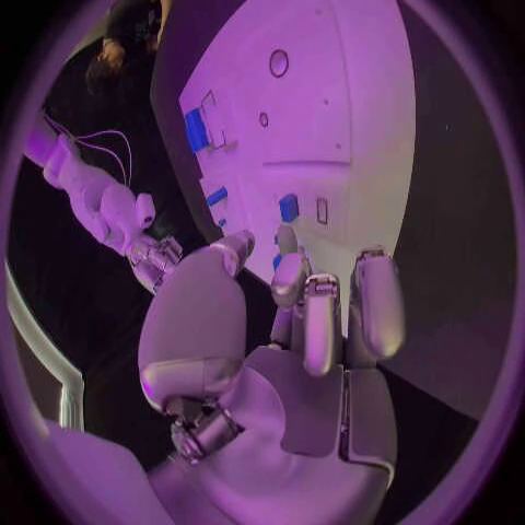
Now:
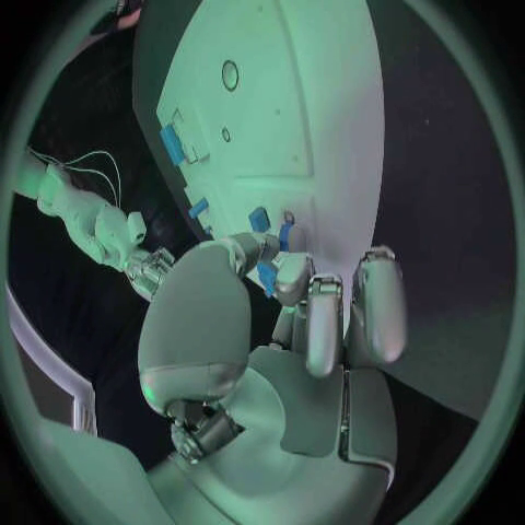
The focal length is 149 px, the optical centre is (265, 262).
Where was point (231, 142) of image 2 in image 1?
[268, 127]
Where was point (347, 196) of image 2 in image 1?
[380, 185]
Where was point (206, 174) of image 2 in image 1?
[229, 162]
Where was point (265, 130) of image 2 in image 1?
[309, 118]
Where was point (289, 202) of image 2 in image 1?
[323, 190]
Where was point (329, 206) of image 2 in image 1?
[363, 194]
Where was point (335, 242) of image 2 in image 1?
[364, 231]
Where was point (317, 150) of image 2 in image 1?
[357, 141]
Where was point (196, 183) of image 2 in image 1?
[215, 172]
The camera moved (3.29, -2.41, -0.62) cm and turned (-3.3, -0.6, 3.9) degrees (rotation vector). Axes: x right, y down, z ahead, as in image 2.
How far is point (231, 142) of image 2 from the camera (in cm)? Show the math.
Same point in image 1: (268, 127)
Lens distortion: too large to triangulate
Depth by eye ≈ 13.8 cm
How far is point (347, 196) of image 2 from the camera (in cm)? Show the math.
Same point in image 1: (380, 185)
Lens distortion: too large to triangulate
Depth by eye ≈ 10.1 cm
